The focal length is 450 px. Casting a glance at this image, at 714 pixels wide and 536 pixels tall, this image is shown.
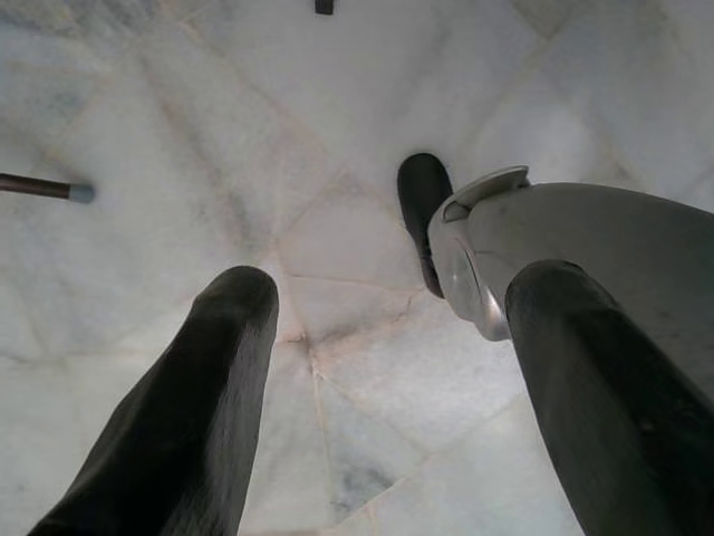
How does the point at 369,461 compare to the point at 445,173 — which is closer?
the point at 445,173

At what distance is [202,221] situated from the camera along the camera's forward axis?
0.61 meters

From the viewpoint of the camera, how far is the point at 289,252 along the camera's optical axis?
0.62 meters

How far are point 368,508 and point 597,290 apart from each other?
722 mm

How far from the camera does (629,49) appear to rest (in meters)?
0.56

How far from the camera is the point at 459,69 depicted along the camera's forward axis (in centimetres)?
56.3

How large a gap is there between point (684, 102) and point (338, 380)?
592mm

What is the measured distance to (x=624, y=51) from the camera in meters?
0.56

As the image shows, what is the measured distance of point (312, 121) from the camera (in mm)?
577

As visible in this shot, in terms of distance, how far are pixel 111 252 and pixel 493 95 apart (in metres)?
0.56

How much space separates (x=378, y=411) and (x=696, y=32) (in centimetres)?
64.7

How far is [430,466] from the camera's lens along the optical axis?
2.238ft

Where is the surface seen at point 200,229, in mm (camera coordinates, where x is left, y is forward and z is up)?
(221, 611, 57)

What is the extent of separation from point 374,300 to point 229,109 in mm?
319

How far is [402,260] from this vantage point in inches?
24.32

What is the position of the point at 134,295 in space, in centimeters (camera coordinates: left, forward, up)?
(32.5, 63.4, -3.4)

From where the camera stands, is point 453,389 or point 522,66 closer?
point 522,66

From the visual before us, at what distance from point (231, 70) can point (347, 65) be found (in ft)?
0.48

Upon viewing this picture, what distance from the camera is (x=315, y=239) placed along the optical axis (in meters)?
0.61

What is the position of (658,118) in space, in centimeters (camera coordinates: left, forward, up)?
(-38.6, 57.7, 19.8)
